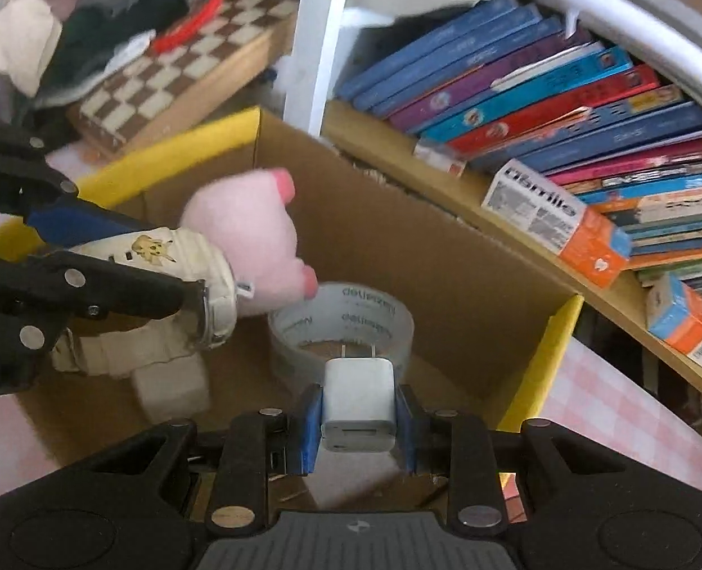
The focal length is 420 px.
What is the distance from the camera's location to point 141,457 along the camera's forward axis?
0.077 m

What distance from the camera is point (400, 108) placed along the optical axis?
43.4 centimetres

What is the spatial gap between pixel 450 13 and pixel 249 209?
31.0 centimetres

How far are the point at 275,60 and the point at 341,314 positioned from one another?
0.327m

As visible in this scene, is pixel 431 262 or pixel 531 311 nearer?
pixel 531 311

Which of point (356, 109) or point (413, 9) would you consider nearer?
point (413, 9)

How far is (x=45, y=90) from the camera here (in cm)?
34.5

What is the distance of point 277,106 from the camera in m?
0.508

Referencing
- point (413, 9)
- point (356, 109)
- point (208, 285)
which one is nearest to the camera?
point (208, 285)

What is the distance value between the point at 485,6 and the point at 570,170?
179mm

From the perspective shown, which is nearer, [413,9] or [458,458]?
[458,458]

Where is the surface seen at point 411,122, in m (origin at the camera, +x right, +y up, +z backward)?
(0.065, 0.177, -0.432)

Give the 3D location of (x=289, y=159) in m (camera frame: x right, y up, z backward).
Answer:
(-0.041, 0.083, -0.269)

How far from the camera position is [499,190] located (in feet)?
1.175

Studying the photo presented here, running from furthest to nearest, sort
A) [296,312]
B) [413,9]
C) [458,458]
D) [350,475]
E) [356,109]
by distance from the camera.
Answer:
[356,109] > [413,9] > [296,312] > [350,475] > [458,458]

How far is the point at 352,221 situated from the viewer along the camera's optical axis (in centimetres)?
26.1

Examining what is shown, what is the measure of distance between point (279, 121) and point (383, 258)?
0.113 metres

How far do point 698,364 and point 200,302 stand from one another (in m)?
0.420

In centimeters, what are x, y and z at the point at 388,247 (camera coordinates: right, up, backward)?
(2.3, 2.3, -25.5)

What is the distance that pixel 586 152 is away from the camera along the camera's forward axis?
33.6 cm

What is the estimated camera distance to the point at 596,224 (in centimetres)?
33.5

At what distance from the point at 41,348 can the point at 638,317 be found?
0.419 m

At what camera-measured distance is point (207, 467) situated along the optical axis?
0.281ft
